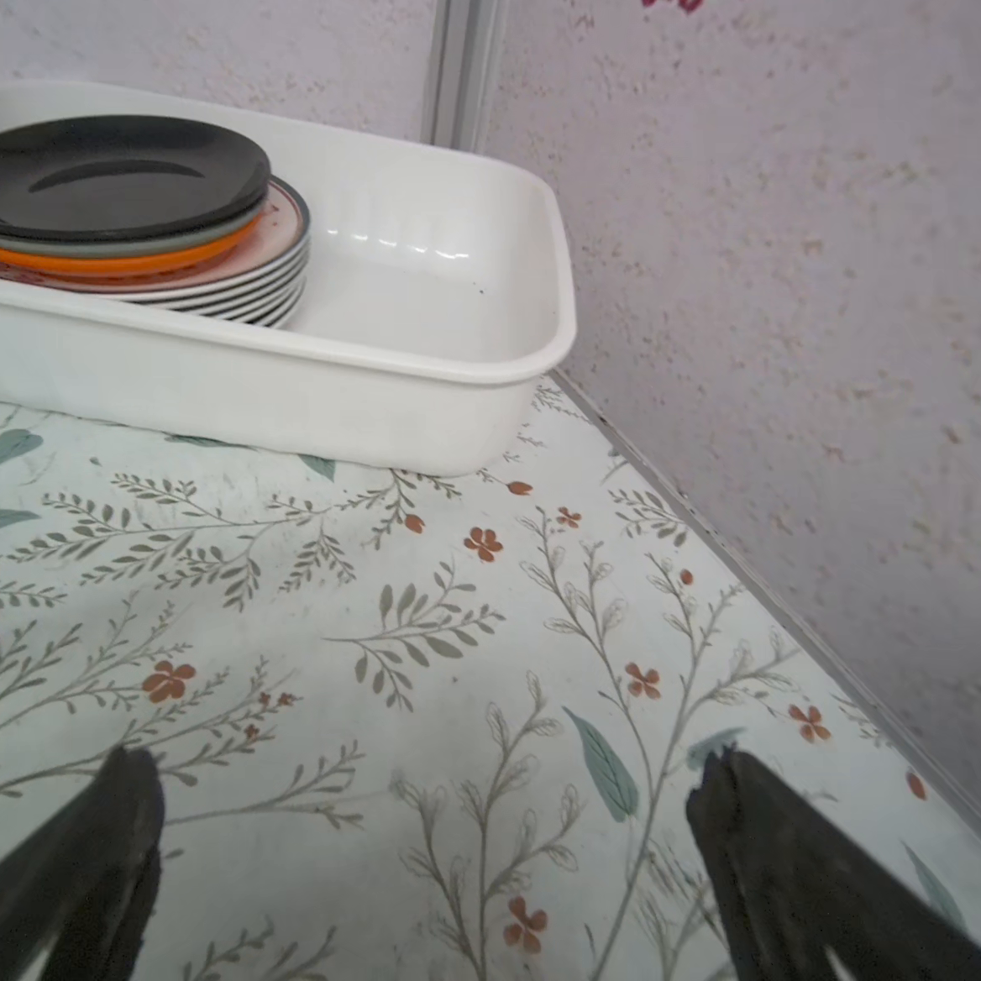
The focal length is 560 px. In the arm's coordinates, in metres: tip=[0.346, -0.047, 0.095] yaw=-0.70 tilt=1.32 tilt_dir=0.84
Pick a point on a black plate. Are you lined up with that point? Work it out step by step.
Black plate: at (86, 177)
Where the gripper would land if lowered vertically: (402, 919)
Gap right in the image ≈ -0.180 m
Gap up in the image ≈ 0.274 m
Image right, in the arm's axes = (cos(yaw), sin(yaw)) = (cos(-0.70), sin(-0.70)) = (0.765, -0.644)
Image up, in the arm's axes = (-sin(yaw), cos(yaw)) = (0.644, 0.765)
Move = gap right × image right + gap up × image up = -0.180 × (0.765, -0.644) + 0.274 × (0.644, 0.765) = (0.039, 0.326) m
Target = tip + move = (0.346, -0.047) + (0.039, 0.326) = (0.385, 0.279) m
Distance to move = √(0.039² + 0.326²) = 0.328 m
Lined up (within 0.02 m)? 0.328 ≥ 0.02, so no
